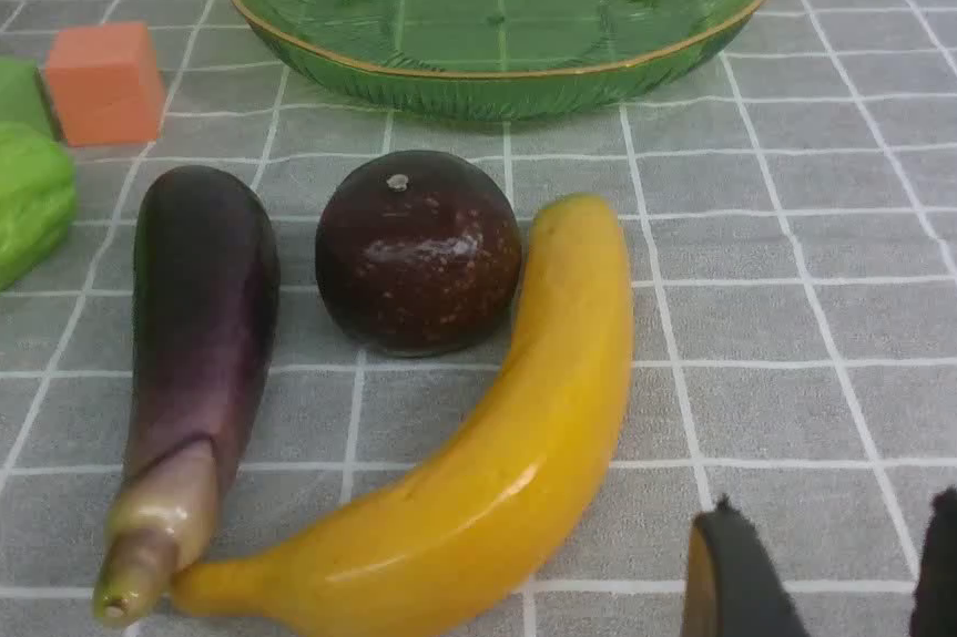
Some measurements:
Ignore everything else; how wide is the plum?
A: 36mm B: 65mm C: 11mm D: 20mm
B: 65mm
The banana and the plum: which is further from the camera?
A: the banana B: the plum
B: the plum
